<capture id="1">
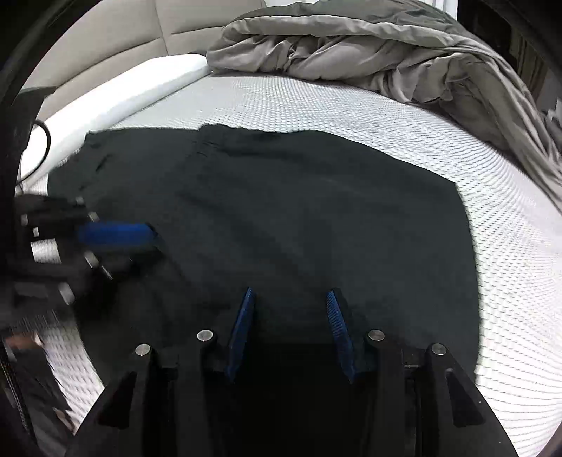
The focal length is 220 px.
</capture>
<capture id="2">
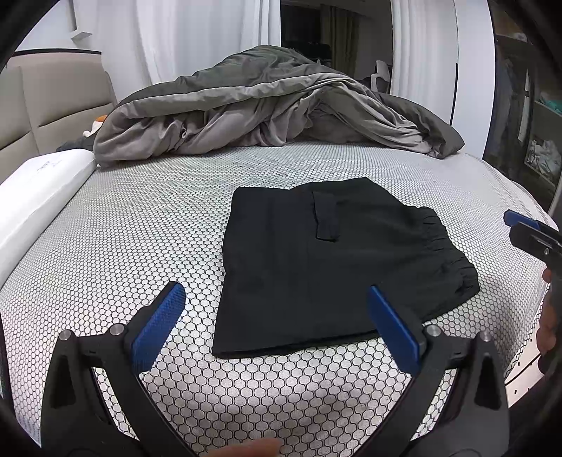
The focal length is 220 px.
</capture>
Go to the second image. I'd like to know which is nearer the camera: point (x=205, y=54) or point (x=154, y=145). Point (x=154, y=145).
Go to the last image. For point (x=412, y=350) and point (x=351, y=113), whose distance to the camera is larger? Point (x=351, y=113).
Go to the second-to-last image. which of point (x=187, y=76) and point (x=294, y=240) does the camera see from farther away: Point (x=187, y=76).
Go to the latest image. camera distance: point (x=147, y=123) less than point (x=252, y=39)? Yep.
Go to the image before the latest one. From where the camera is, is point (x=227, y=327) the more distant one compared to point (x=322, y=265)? Nope.
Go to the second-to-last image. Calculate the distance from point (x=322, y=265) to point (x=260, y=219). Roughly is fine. Approx. 54 millimeters.
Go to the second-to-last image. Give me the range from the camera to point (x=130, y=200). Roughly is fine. Approx. 159 millimeters.
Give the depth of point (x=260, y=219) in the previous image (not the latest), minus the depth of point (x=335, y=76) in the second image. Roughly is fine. -426 millimeters.
